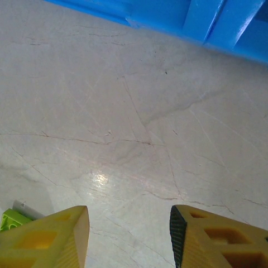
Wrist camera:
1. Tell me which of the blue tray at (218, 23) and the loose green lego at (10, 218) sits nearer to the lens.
blue tray
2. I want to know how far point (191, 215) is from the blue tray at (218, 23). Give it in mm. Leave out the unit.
81
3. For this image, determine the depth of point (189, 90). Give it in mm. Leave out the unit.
165
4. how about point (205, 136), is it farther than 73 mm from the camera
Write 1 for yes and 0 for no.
1
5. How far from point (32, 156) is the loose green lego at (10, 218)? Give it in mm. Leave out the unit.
74
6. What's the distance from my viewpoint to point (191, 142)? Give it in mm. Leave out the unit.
176
